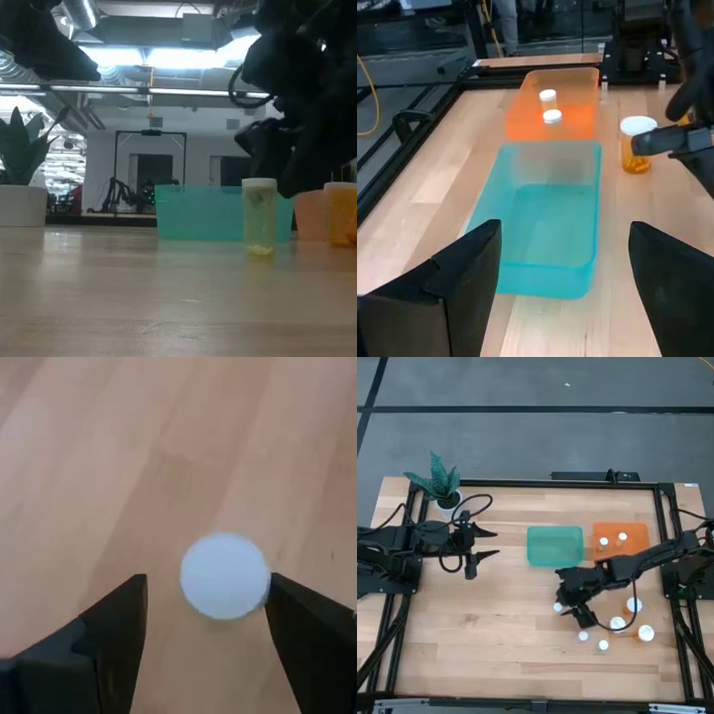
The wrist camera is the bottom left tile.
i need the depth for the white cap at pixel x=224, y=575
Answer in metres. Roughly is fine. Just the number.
0.09
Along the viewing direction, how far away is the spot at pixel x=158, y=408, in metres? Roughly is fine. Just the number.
0.19
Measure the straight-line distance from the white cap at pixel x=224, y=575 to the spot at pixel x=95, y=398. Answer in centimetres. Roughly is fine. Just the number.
15
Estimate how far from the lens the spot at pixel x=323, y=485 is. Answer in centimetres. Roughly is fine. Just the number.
16
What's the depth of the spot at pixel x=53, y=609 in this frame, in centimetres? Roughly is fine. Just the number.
15
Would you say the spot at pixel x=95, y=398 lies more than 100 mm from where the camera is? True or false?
true
